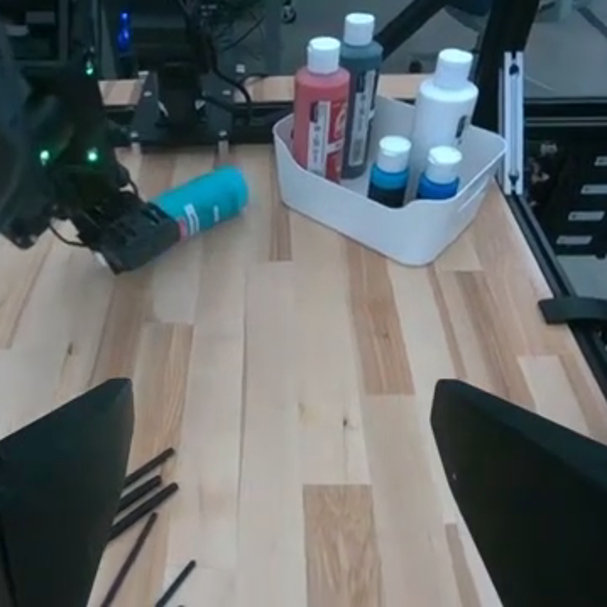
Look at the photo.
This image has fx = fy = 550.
Input: If someone at the camera is told to take the leftmost of the two, which do they pick, the white bottle located at 447,98 or the red bottle located at 322,78?
Output: the red bottle
Input: In the camera image, which one lacks the other on its left side: the teal paint bottle located at 205,202 or the red bottle located at 322,78?
Output: the teal paint bottle
Input: If someone viewed this photo upside down, would the teal paint bottle located at 205,202 look higher than the red bottle located at 322,78 to them?
Output: yes
Input: Is the white bottle located at 447,98's pixel column index in the image lower than the teal paint bottle located at 205,202's?
Output: no
